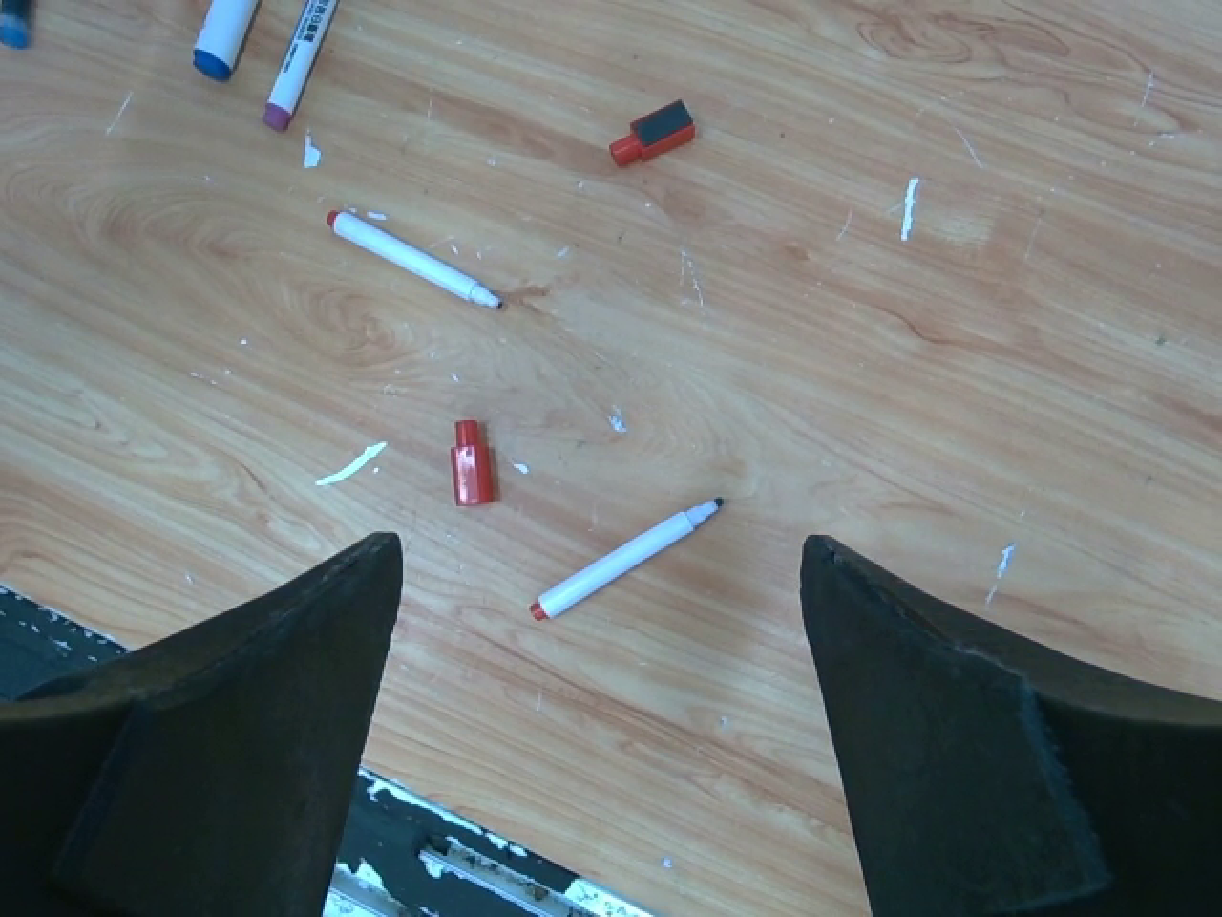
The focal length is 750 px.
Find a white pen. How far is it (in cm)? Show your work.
Position in the image: (631, 554)
Edges: (533, 615), (721, 498)
Apparent size = √((721 − 533)² + (615 − 498)²) = 221 px
Actual size ≈ 8.6 cm
Depth = focal length × actual size ÷ apparent size = 750 × 8.6 ÷ 221 = 29.2 cm
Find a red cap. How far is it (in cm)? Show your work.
Position in the image: (468, 457)
Edges: (467, 420), (475, 504)
Apparent size = √((475 − 467)² + (504 − 420)²) = 84 px
Actual size ≈ 3.3 cm
Depth = focal length × actual size ÷ apparent size = 750 × 3.3 ÷ 84 = 29.5 cm
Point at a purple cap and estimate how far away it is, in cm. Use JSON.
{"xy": [277, 119], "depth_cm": 31.6}
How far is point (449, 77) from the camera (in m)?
0.32
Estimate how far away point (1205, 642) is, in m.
0.27
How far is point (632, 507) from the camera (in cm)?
29.7
